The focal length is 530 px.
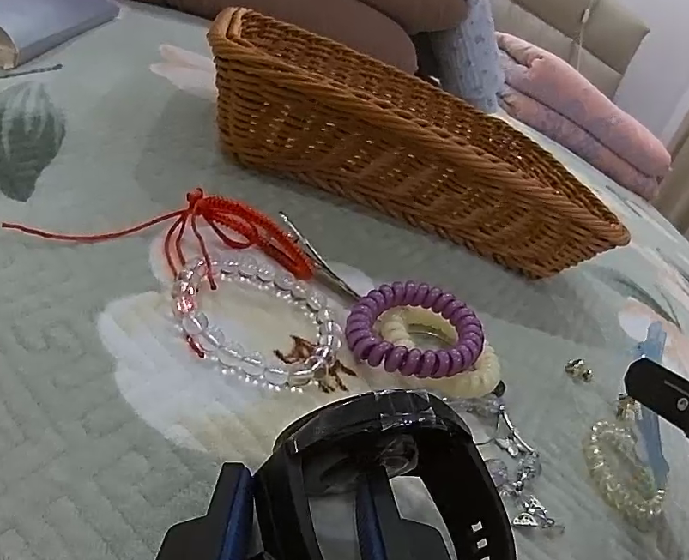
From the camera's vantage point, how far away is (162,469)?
0.391 ft

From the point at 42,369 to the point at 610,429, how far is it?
24.2cm

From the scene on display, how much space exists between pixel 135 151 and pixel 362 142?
0.373 ft

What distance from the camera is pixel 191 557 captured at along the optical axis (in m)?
0.08

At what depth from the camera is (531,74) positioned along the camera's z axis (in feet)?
4.26

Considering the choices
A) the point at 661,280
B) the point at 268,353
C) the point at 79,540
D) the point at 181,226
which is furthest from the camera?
the point at 661,280

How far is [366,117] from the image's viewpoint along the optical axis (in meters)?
0.24

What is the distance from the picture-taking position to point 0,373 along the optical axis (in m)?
0.12

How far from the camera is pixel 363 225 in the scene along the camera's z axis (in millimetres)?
279

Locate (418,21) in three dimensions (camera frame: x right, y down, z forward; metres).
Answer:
(0.117, -0.401, 0.744)

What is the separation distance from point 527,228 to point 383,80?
0.584ft

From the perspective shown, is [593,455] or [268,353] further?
[593,455]

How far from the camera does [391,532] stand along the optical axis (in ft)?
0.28

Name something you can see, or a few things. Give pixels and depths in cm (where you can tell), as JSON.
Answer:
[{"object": "red braided cord", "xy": [226, 227]}, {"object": "silver charm chain", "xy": [522, 476]}, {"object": "clear bead bracelet", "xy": [260, 322]}, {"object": "purple coil hair tie", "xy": [414, 328]}, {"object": "black watch", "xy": [382, 442], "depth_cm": 11.4}, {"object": "cream coil tie", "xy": [461, 383]}]

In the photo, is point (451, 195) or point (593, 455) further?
point (451, 195)

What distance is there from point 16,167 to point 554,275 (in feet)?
1.08

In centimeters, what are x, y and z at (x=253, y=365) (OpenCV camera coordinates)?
(-2.8, 2.7, 16.3)

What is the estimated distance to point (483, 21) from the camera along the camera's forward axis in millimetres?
763
